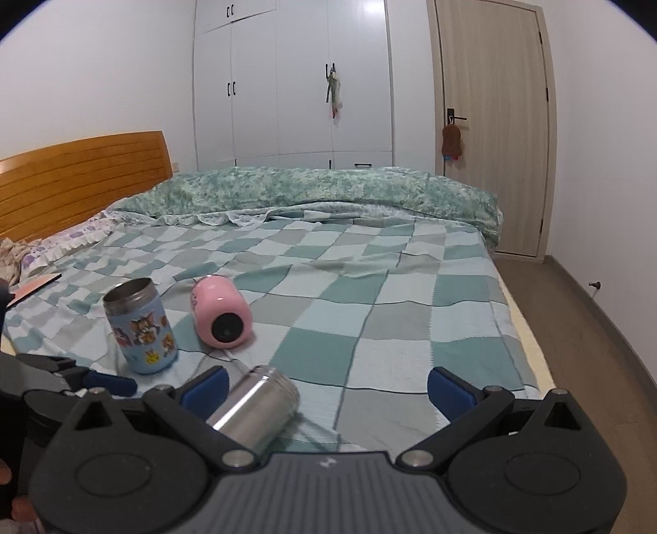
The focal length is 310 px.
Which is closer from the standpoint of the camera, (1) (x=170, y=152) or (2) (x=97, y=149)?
(2) (x=97, y=149)

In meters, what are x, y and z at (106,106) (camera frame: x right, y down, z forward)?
(-1.488, -1.253, 1.313)

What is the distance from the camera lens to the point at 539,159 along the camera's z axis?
1.610 m

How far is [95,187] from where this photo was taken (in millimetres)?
1364

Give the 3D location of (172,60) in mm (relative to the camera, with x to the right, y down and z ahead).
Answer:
(-1313, -1937, 1701)

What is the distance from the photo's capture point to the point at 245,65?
6.092 ft

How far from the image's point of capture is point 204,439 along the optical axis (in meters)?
0.062

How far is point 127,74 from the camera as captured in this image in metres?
1.365

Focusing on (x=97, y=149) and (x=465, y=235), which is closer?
(x=465, y=235)

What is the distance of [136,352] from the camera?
1.054 ft

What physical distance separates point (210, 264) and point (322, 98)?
1.811 metres

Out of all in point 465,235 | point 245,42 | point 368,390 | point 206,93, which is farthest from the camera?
point 206,93

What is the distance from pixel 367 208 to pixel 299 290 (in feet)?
1.728

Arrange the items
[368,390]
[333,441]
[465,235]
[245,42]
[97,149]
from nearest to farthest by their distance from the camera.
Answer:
[333,441] → [368,390] → [465,235] → [97,149] → [245,42]

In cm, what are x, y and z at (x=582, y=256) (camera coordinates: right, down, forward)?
(150.9, -23.3, 135.9)

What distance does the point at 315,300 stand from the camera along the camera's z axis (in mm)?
514

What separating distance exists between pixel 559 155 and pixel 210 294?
230.5 centimetres

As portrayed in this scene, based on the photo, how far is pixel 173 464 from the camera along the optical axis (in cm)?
4.9

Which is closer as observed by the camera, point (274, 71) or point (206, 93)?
point (274, 71)

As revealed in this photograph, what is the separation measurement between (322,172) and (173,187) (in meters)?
0.773

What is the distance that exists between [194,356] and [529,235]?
2.276 meters

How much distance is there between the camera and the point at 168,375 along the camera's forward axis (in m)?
0.342

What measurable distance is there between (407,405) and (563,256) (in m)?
2.030
